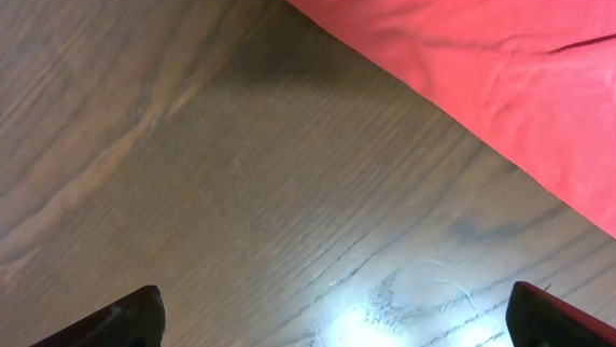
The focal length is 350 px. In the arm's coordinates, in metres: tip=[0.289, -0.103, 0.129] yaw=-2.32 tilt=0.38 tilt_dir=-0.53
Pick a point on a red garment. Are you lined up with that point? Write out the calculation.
Red garment: at (569, 103)
Going straight down, the gripper lands at: (351, 225)
Offset right in the image ~ 0.133 m
Offset up in the image ~ 0.077 m
Image right, in the arm's axes = (cos(yaw), sin(yaw)) = (cos(-2.32), sin(-2.32)) = (-0.681, -0.732)
Image up, in the arm's axes = (-sin(yaw), cos(yaw)) = (0.732, -0.681)
Move = offset right * image right + offset up * image up = 0.133 * (-0.681, -0.732) + 0.077 * (0.732, -0.681) = (-0.034, -0.150) m
Goal = tip + move = (0.289, -0.103) + (-0.034, -0.150) = (0.255, -0.253) m
Length of the move = sqrt((-0.034)**2 + (-0.150)**2) = 0.154 m
Lined up (within 0.02 m)? 0.154 >= 0.02, so no
